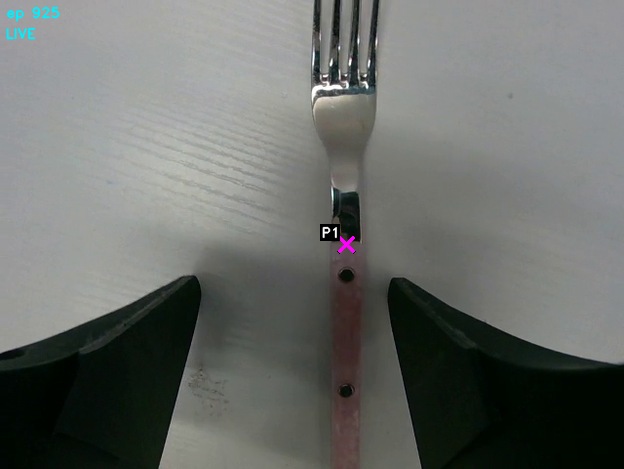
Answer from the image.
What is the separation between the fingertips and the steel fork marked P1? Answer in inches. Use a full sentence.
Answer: The distance from the fingertips to the steel fork marked P1 is 1.0 inches.
